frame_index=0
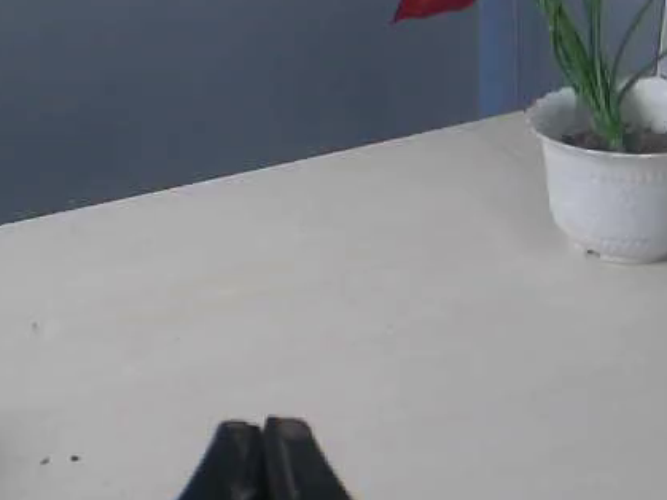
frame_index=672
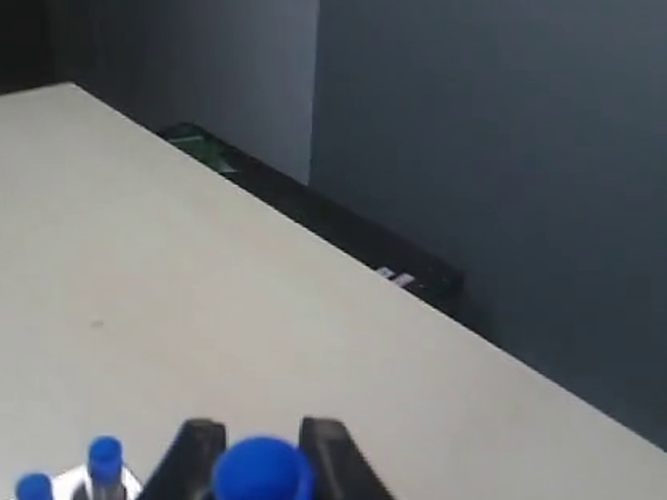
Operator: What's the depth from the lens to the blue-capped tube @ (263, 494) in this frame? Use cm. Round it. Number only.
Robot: 10
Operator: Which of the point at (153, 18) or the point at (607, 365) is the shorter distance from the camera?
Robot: point at (607, 365)
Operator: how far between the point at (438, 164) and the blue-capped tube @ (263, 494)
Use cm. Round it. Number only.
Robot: 86
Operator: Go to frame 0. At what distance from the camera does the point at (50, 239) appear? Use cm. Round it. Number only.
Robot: 63
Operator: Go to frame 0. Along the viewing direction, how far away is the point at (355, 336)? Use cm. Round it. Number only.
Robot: 47
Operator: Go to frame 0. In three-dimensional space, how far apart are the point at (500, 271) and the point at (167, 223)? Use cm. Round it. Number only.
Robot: 27
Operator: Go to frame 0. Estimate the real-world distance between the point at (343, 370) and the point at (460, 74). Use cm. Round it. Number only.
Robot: 73
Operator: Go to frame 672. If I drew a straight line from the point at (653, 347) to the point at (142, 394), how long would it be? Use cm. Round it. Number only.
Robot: 53
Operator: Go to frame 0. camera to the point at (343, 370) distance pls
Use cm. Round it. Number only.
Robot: 45
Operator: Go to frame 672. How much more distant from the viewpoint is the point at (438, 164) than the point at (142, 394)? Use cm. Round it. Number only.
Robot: 48
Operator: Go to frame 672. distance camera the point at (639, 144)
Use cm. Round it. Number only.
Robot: 73
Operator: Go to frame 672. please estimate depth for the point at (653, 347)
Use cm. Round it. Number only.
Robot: 78
